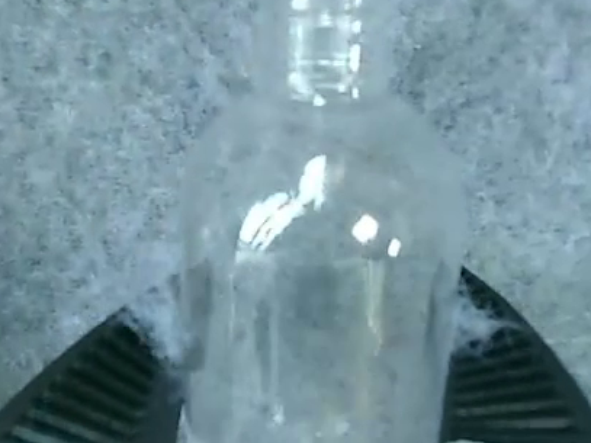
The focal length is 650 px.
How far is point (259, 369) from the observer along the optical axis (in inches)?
4.64

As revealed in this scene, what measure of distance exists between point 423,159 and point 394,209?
0.49 inches

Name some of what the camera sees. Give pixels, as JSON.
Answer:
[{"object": "clear bottle", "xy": [317, 259]}]

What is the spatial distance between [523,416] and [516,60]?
0.062 m

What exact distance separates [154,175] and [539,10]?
3.05 inches

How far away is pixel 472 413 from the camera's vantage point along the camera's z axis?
0.304 feet

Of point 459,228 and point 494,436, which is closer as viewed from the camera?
point 494,436

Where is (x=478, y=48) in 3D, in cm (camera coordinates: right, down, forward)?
(3.3, -3.1, 11.9)

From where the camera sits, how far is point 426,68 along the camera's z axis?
0.120 metres

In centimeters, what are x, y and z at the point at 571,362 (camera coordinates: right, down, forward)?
(5.8, 3.0, 14.6)

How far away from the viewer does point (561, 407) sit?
92 millimetres

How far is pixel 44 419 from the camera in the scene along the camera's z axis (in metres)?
0.090

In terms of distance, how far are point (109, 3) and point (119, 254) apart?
2.07 inches

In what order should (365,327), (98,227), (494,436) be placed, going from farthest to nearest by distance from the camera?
(98,227), (365,327), (494,436)

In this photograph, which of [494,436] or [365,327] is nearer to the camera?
[494,436]

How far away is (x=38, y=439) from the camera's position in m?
0.087

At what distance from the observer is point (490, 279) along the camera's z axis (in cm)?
13.8

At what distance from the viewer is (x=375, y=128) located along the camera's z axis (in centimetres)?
11.7
